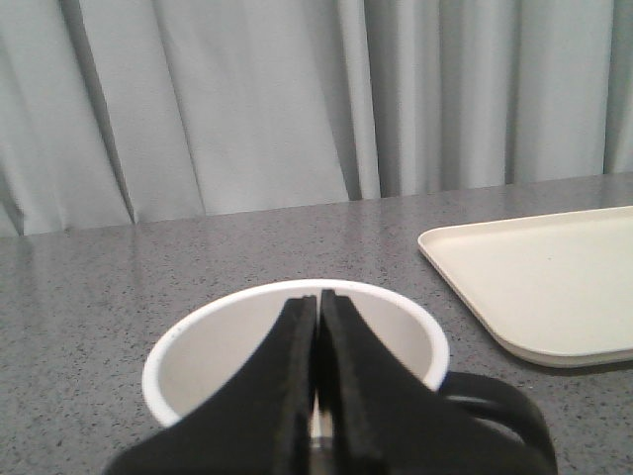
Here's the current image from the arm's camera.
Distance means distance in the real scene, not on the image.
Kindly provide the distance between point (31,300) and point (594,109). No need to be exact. 683 mm
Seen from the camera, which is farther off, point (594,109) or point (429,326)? Point (594,109)
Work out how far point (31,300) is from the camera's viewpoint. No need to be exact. 426 mm
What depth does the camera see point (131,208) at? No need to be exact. 629 mm
